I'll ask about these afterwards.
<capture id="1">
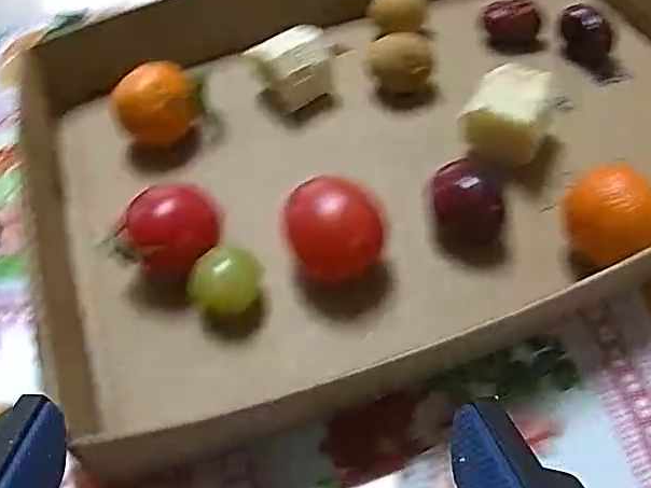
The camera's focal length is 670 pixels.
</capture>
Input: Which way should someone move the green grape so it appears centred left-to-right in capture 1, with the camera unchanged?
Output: right
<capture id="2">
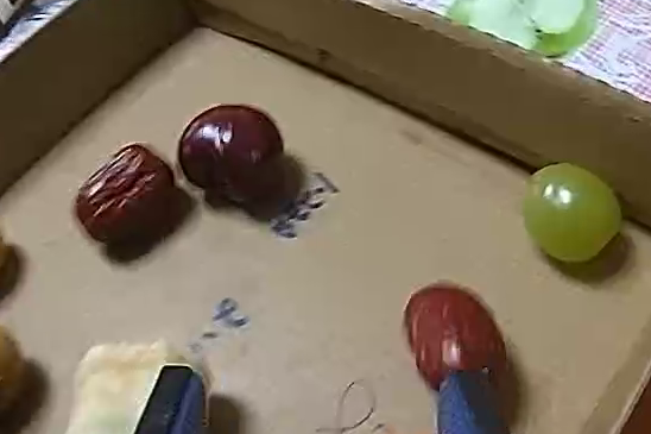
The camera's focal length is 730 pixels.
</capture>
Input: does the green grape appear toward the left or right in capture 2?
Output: right
